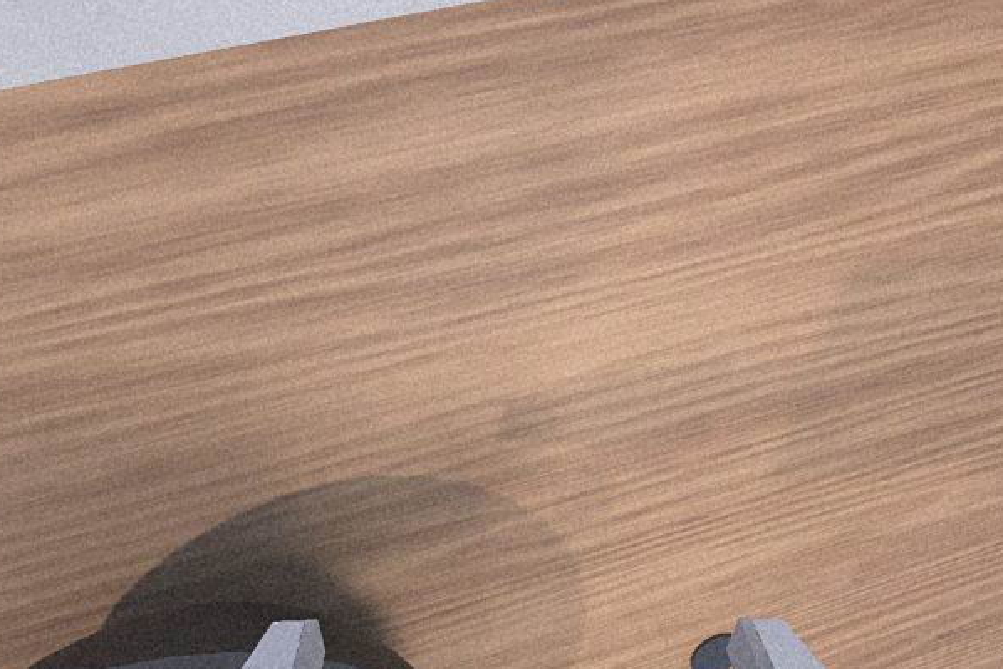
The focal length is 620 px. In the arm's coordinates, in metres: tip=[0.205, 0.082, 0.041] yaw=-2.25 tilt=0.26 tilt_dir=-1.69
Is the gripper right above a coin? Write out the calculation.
Coin: at (711, 656)
Going straight down, the gripper lands at: (459, 449)
Gap right in the picture ≈ 0.101 m
Gap up in the picture ≈ -0.110 m
Picture right, in the arm's axes = (cos(yaw), sin(yaw)) = (cos(-2.25), sin(-2.25)) = (-0.628, -0.778)
Picture up, in the arm's axes = (-sin(yaw), cos(yaw)) = (0.778, -0.628)
Move = gap right × picture right + gap up × picture up = 0.101 × (-0.628, -0.778) + (-0.110) × (0.778, -0.628) = (-0.149, -0.009) m
New position = tip + move = (0.205, 0.082) + (-0.149, -0.009) = (0.056, 0.073) m
Distance to move = √((-0.149)² + (-0.009)²) = 0.149 m
Lined up (within 0.02 m)? 0.149 ≥ 0.02, so no
